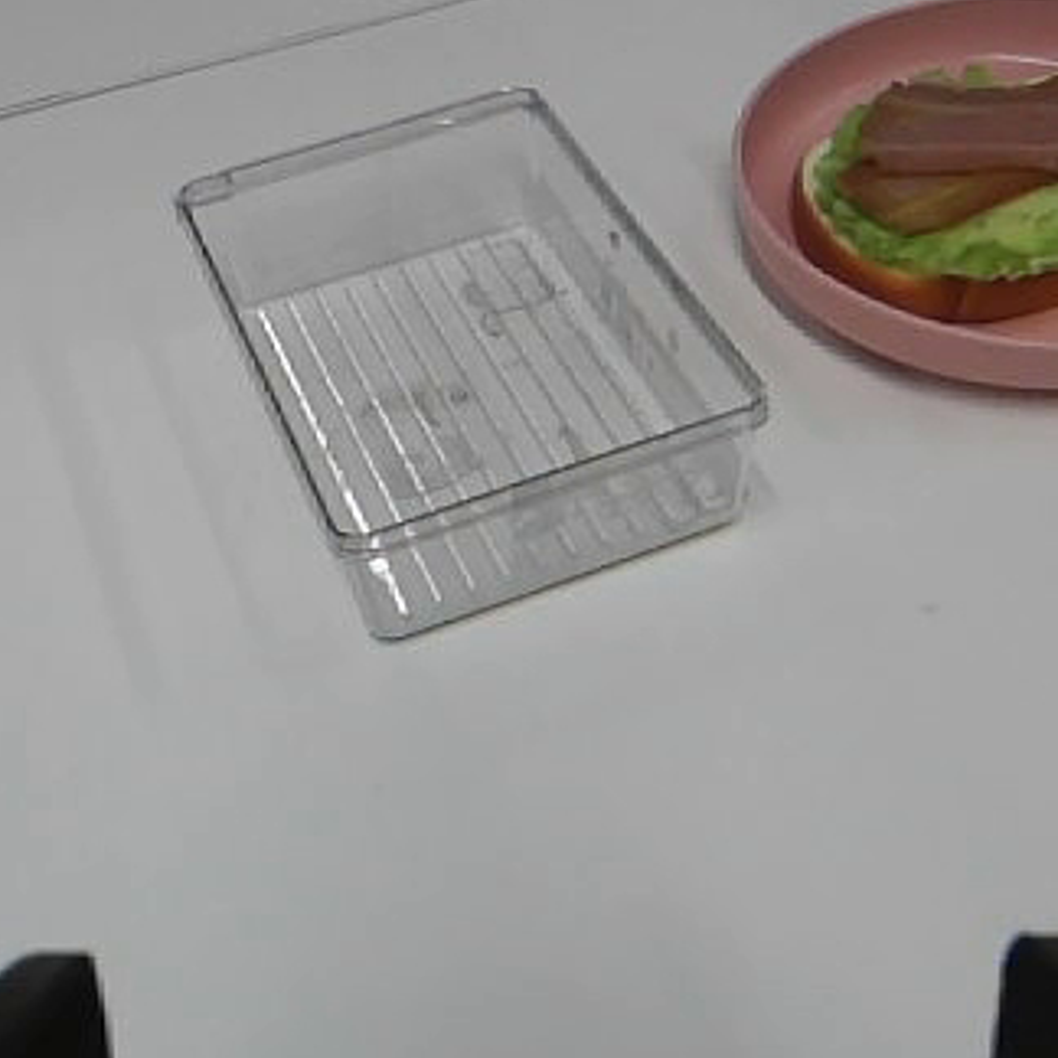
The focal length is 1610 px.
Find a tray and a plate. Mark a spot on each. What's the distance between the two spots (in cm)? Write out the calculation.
Tray: pixel (471, 364), depth ≈ 55.2 cm
Plate: pixel (1043, 364), depth ≈ 50.4 cm
Gap across the image ≈ 18.0 cm
Depth gap = 55.2 − 50.4 = 4.8 cm
Straight-line distance = √(gap across the image² + depth gap²) = √(18.0² + 4.8²) = 18.6 cm
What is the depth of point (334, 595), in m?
0.487
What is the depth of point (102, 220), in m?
0.619
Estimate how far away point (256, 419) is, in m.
0.540
